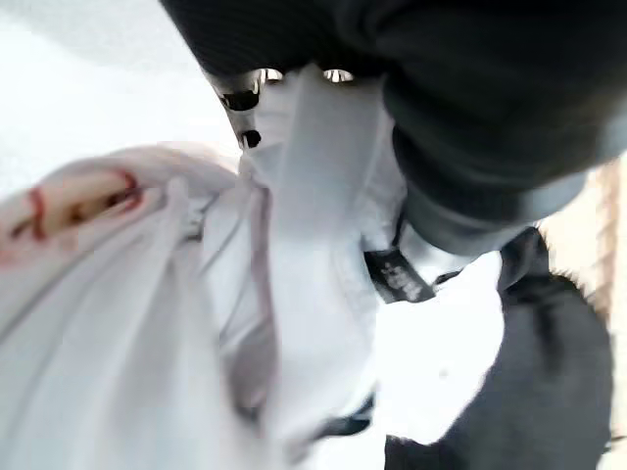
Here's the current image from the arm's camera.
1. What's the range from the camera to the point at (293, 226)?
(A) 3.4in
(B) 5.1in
(A)
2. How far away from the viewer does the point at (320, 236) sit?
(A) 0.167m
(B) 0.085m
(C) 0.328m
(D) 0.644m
(B)
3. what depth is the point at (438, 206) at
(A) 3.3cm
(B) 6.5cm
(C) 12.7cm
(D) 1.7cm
(B)
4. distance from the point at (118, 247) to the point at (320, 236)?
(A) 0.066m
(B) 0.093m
(A)
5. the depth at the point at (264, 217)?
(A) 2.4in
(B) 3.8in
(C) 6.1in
(B)
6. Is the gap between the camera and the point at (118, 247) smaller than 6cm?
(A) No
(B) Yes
(A)
